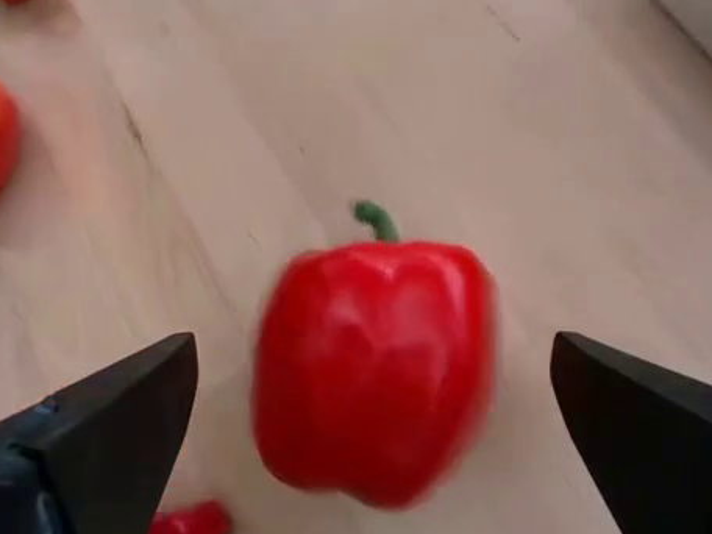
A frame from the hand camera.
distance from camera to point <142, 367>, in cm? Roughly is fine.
8 cm.
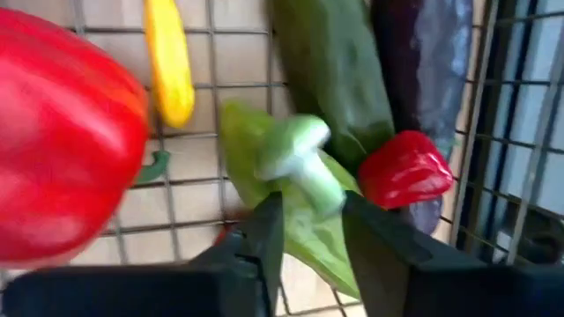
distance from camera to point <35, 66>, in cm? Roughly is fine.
8 cm.
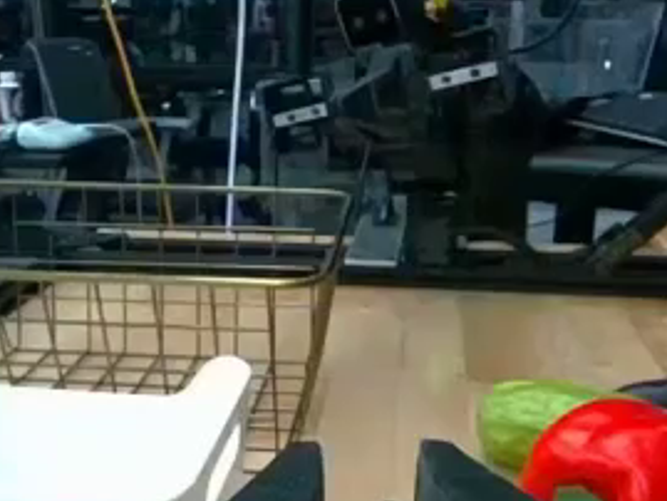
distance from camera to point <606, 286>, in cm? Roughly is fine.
74 cm.
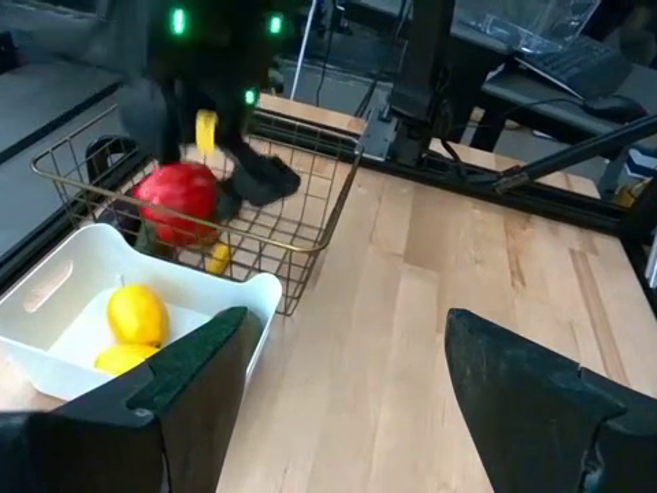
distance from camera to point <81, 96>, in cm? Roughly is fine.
238 cm.
